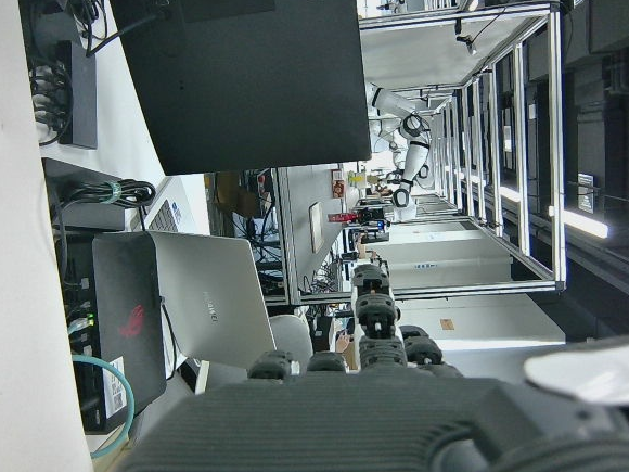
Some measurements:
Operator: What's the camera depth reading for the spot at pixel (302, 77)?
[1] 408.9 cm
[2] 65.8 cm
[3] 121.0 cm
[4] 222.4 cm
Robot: 2
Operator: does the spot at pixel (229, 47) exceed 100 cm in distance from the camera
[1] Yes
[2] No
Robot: 2
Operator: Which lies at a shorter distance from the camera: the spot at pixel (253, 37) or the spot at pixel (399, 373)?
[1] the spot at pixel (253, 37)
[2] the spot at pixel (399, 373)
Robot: 2
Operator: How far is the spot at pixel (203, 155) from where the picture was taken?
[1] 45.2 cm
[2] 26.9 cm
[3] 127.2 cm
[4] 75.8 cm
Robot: 4
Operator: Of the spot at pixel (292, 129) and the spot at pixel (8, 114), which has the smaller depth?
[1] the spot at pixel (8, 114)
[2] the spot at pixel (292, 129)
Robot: 1
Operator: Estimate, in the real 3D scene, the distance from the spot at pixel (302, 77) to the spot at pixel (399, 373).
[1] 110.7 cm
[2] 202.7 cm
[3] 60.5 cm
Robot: 3
